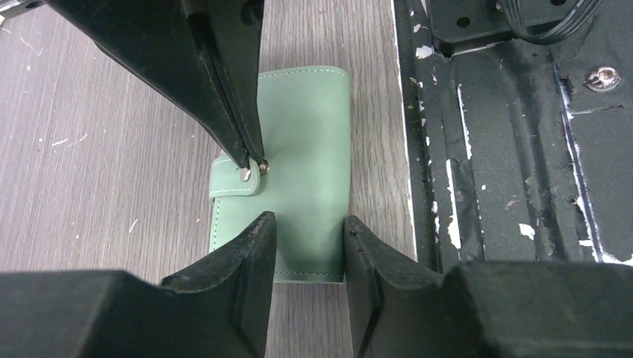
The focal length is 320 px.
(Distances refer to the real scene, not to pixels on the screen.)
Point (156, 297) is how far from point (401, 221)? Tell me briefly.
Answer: Close to 13.0 centimetres.
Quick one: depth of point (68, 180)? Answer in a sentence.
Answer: The depth is 24.1 centimetres.
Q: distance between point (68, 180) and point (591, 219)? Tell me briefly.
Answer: Somewhere around 31.9 centimetres.
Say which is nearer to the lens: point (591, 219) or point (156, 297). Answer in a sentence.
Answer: The nearer one is point (156, 297).
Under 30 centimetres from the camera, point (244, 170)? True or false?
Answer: True
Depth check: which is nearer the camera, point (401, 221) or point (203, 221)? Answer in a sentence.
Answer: Point (401, 221) is the nearer one.
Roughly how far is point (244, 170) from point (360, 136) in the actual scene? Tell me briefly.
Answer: Best guess: 6.3 centimetres.
